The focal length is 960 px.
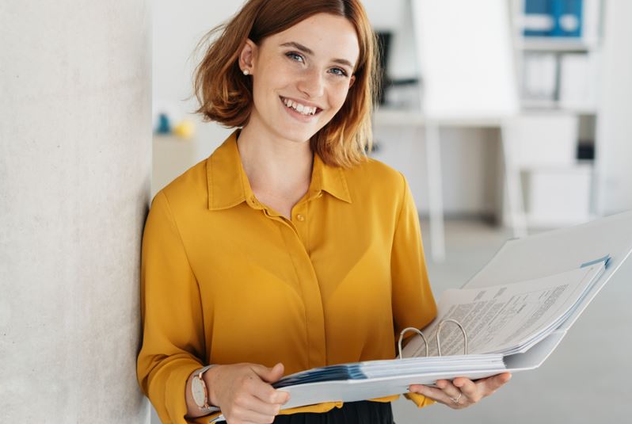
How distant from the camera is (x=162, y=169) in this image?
4.85 meters

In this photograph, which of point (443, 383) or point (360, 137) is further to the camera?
point (360, 137)

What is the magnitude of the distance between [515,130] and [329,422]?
559 centimetres

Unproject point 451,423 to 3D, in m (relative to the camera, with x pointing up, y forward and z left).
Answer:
(-0.68, 3.12, -0.44)

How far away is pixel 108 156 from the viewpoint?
3.76ft

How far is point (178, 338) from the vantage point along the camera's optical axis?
1273 millimetres

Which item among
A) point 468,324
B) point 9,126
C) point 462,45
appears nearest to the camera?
point 9,126

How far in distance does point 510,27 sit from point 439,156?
105 cm

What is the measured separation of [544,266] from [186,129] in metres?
3.91

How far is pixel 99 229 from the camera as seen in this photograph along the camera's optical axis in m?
1.15

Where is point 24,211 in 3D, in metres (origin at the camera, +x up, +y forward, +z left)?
(0.00, 1.06, 0.32)

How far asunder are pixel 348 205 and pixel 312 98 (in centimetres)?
17

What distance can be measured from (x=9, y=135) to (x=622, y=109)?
665 centimetres

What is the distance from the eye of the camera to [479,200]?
7167 mm

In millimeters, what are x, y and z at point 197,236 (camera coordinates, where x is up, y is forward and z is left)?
(-32, 1268, 156)

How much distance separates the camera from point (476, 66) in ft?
19.6

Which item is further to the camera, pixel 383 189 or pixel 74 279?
pixel 383 189

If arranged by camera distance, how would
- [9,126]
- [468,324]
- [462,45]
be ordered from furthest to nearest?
[462,45]
[468,324]
[9,126]

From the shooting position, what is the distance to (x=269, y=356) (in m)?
1.31

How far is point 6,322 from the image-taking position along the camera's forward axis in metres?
1.06

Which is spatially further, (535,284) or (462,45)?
(462,45)

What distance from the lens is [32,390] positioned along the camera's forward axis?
1.10 m

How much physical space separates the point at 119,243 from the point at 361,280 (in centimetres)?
35
